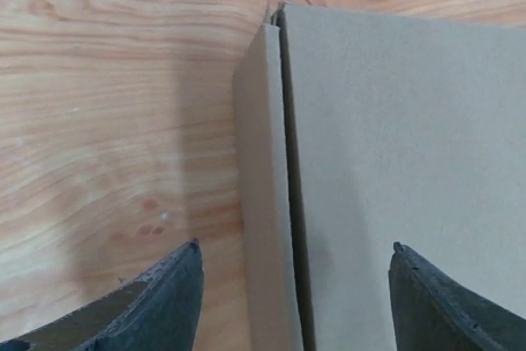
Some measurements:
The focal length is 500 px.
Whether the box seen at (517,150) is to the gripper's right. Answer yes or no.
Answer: Yes.
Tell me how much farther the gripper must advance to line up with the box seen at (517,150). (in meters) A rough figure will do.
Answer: Still 0.07 m.
